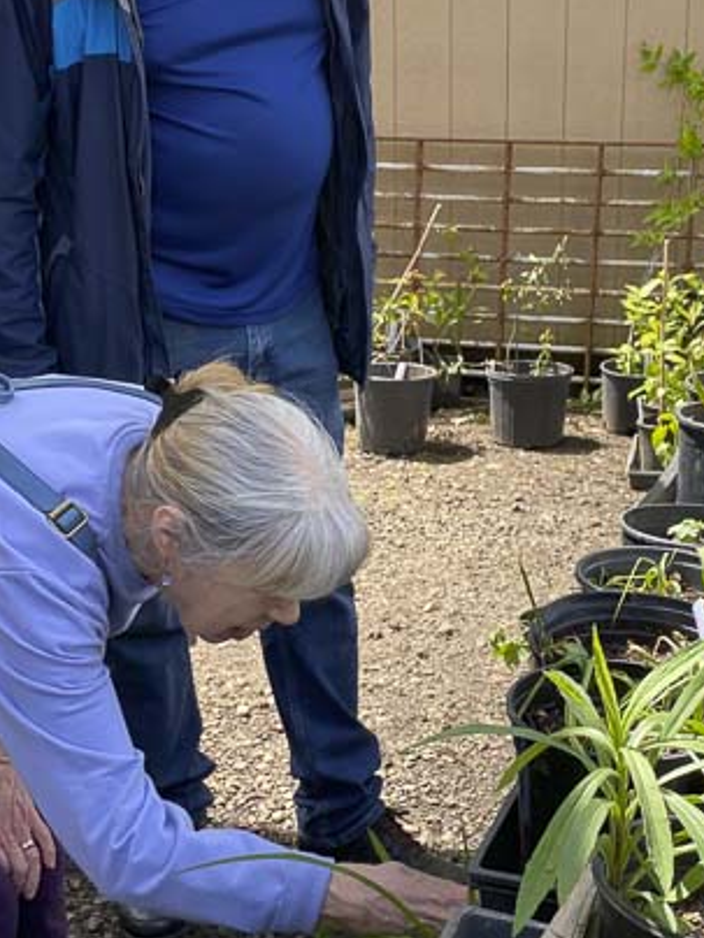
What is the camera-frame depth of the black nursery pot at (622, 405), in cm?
682.4
